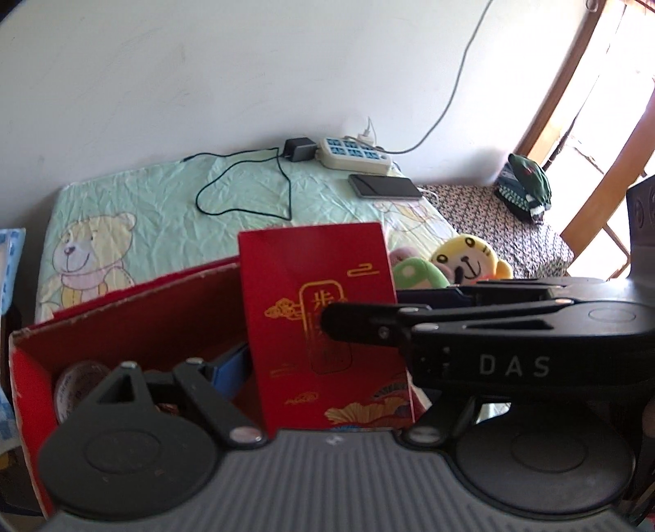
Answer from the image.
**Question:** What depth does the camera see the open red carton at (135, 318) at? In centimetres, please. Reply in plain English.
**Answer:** In camera coordinates, the open red carton at (135, 318) has a depth of 21.4 centimetres.

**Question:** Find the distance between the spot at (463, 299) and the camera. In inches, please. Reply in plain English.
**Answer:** The spot at (463, 299) is at a depth of 6.3 inches.

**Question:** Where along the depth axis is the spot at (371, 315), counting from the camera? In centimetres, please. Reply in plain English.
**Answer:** The spot at (371, 315) appears at a camera distance of 12.4 centimetres.

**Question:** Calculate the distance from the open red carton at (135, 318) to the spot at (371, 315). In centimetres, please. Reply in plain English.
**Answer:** The open red carton at (135, 318) and the spot at (371, 315) sit about 20.6 centimetres from each other.

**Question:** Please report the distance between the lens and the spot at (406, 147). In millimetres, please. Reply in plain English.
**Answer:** The distance between the lens and the spot at (406, 147) is 862 millimetres.

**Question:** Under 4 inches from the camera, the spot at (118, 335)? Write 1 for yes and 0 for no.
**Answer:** 0

